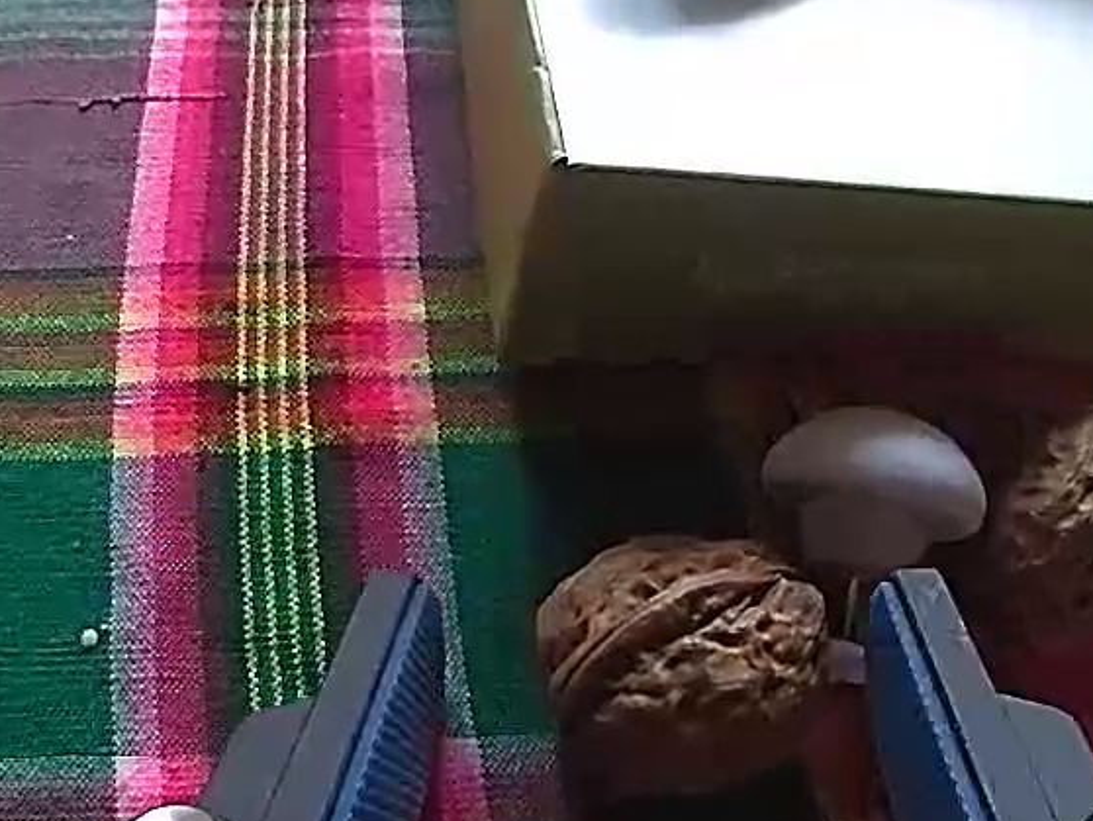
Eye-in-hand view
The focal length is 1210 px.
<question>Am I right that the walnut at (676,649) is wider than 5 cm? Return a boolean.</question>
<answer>False</answer>
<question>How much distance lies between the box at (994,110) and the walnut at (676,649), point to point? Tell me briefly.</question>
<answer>Around 13.0 cm, point to point.</answer>
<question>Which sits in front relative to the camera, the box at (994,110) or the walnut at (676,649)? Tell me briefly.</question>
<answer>Should be the walnut.</answer>
